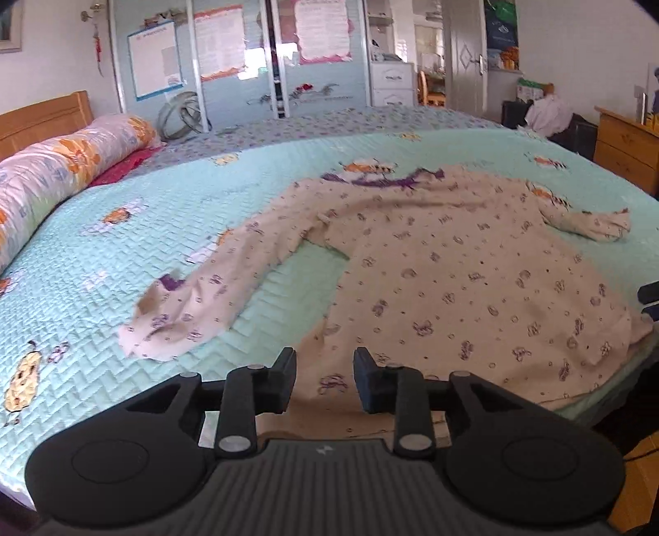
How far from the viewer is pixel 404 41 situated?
2510 millimetres

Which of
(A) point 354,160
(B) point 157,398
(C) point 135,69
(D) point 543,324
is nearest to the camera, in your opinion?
(B) point 157,398

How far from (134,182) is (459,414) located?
3.383ft

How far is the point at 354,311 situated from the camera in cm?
25.5

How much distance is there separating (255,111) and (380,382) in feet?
8.453

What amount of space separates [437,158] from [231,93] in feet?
6.897

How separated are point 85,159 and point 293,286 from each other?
977 mm

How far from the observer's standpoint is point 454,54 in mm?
2418

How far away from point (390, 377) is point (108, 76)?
2.794 m

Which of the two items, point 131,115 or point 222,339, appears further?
point 131,115

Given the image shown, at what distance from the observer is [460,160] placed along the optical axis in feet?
2.163

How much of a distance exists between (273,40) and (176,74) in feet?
2.684

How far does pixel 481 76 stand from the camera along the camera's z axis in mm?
2071

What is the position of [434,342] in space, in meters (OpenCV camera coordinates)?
(0.087, 0.050, 0.228)

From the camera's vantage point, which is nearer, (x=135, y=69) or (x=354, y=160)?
(x=354, y=160)

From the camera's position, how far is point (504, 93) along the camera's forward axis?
6.612ft

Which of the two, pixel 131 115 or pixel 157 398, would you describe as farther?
pixel 131 115

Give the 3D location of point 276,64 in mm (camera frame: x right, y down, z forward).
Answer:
(-380, -1698, 1970)

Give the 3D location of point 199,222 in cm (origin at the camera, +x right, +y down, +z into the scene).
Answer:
(-21.3, -9.7, 48.7)

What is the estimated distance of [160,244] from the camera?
43.9cm

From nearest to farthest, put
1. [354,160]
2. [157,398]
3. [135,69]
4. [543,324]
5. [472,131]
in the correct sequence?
1. [157,398]
2. [543,324]
3. [354,160]
4. [472,131]
5. [135,69]

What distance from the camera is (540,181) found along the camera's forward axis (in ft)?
1.769

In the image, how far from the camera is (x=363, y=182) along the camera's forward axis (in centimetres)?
50.5
